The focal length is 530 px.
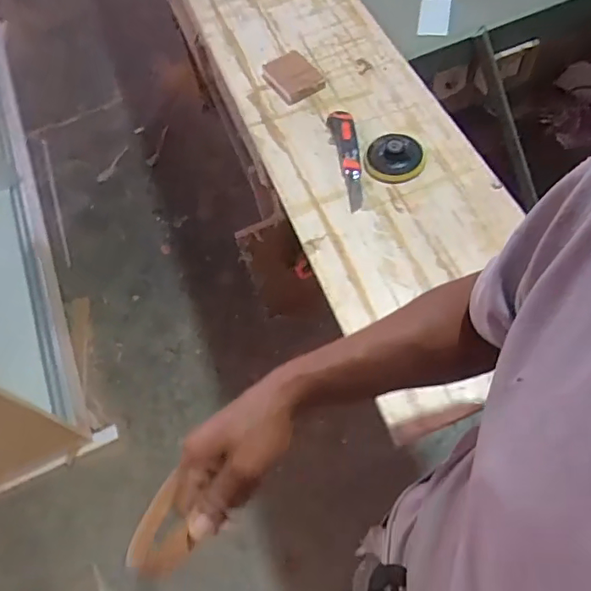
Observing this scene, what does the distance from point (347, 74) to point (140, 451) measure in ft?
3.84

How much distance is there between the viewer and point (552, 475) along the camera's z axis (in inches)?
10.33

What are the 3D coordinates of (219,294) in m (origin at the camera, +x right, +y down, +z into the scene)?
(-0.249, -0.005, 1.768)

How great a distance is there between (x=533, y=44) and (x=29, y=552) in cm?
173.2

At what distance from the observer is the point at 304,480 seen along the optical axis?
1367mm

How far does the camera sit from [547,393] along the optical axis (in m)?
0.27

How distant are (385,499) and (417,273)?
839 millimetres

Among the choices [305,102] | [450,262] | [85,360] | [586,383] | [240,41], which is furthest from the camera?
[85,360]

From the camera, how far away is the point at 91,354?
1.66 meters

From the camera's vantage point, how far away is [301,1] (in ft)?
3.56

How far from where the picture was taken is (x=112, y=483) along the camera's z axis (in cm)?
152.8

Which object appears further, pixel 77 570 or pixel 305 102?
pixel 77 570

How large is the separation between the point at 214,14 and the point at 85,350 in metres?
1.05

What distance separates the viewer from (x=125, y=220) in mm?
1858

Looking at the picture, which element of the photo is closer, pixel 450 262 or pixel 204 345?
pixel 450 262

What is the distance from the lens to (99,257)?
6.149 feet

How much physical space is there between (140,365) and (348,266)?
1091 millimetres

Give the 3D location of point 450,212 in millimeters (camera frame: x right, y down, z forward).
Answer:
(233, -126, 797)

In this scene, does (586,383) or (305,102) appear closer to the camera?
(586,383)

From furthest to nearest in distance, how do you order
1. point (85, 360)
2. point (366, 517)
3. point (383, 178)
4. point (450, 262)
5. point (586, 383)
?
1. point (85, 360)
2. point (366, 517)
3. point (383, 178)
4. point (450, 262)
5. point (586, 383)

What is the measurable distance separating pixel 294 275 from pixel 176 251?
1.891 ft

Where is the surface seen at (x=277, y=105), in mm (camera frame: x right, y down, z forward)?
(-32, -338, 944)

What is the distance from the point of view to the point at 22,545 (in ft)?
4.75
